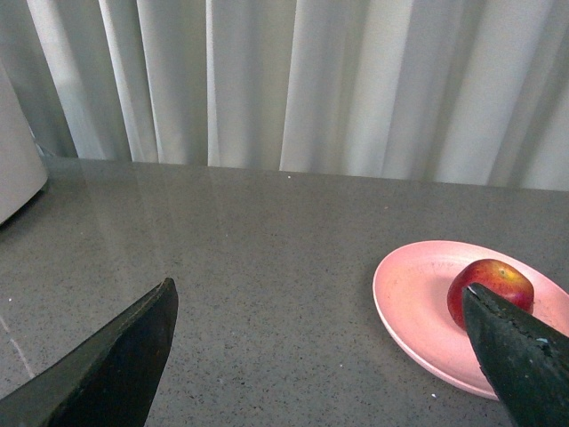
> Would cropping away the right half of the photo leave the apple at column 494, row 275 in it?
no
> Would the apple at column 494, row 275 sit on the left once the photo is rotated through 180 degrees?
yes
